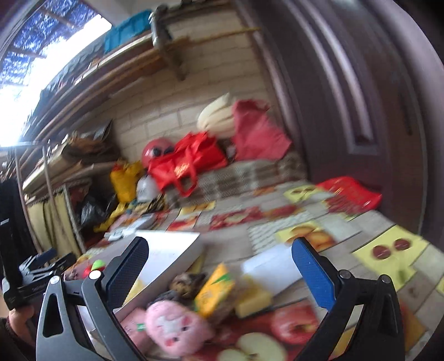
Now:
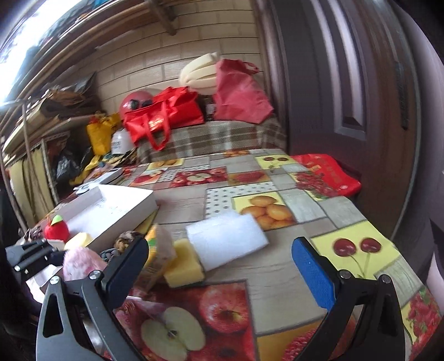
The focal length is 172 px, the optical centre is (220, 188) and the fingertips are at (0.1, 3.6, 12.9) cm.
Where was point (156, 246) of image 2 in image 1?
[233, 280]
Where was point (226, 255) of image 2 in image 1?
[287, 280]
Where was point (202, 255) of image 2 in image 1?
[266, 284]
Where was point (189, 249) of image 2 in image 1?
[254, 281]
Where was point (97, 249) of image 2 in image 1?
[152, 293]
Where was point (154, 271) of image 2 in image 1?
[228, 305]
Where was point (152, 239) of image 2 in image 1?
[223, 275]
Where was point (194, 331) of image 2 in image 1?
[274, 348]
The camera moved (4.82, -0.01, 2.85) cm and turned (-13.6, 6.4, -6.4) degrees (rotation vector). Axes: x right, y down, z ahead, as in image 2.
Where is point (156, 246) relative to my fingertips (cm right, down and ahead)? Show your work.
Match in image 1: (233, 280)
Lens distortion: too large to triangulate
Depth: about 15.5 cm
Right of the camera: about -6.3 cm
Down from the camera: about 5.8 cm
From the fingertips = (right, down, depth) - fingertips = (-6.3, 5.8, 15.5) - (0.1, 3.6, 12.9) = (-6.4, 2.2, 2.6) cm
Between the fingers? no
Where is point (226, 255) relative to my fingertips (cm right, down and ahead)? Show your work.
Match in image 1: (287, 280)
Lens distortion: too large to triangulate
Depth: about 19.7 cm
Right of the camera: about 0.7 cm
Down from the camera: about 8.1 cm
From the fingertips = (right, down, depth) - fingertips = (0.7, 8.1, 19.7) - (0.1, 3.6, 12.9) = (0.6, 4.5, 6.8) cm
Between the fingers? no
